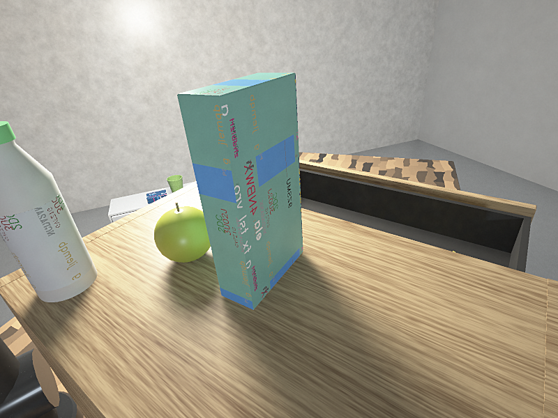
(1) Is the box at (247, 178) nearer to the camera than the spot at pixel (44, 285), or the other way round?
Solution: The box at (247, 178)
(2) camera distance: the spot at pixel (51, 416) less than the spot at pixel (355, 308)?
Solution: No
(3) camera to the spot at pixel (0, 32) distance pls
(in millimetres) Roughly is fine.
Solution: 2023 mm
